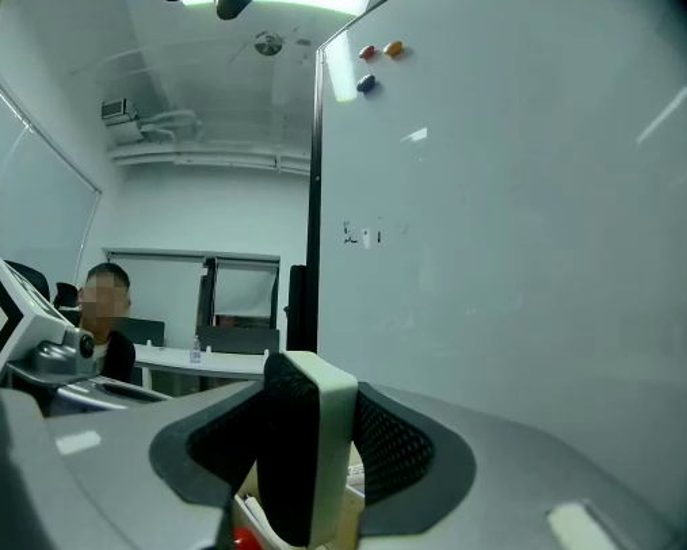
depth to the eraser at 309,443	7.0 cm
farther from lens, the spot at pixel 328,336 or the spot at pixel 329,138	the spot at pixel 329,138
the spot at pixel 283,109 distance from viewpoint	193.8 cm
the eraser at 309,443 to the spot at pixel 310,393 straight line	2.5 cm
the spot at pixel 281,170 to the spot at pixel 144,264 straight line	188.2 cm
